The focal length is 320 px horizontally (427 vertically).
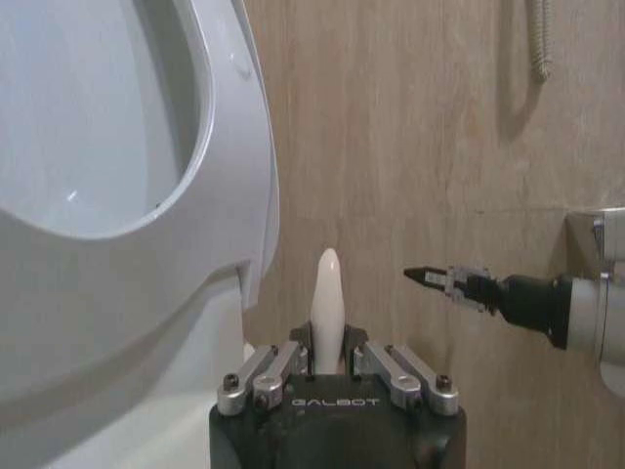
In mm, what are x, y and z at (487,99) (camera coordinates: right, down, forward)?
(285, -173, 523)

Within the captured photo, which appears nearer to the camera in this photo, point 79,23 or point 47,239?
point 47,239

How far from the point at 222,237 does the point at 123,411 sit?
12.2 cm

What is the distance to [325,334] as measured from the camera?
0.662 ft

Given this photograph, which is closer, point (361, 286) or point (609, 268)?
point (609, 268)

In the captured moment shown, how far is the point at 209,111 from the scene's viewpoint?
0.256m

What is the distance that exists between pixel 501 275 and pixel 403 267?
0.521 feet

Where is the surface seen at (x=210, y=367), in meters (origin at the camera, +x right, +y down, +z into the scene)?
(-0.096, 0.089, 0.288)

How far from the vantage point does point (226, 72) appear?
285 mm

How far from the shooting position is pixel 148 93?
26.2 centimetres

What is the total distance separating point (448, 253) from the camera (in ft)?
1.820

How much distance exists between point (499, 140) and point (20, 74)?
22.95 inches

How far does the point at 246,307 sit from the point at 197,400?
0.274 feet

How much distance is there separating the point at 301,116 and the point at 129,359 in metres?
0.504

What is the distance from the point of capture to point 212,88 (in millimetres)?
262

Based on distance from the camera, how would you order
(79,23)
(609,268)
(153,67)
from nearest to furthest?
(79,23) < (153,67) < (609,268)

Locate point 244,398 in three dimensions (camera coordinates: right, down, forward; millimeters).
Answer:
(-28, 47, 125)

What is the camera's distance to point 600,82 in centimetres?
46.5

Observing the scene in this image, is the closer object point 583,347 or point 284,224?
point 583,347

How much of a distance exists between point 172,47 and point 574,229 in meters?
0.545

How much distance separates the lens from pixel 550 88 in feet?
1.605

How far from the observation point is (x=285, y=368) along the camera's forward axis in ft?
0.469

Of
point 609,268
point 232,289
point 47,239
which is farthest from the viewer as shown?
point 609,268
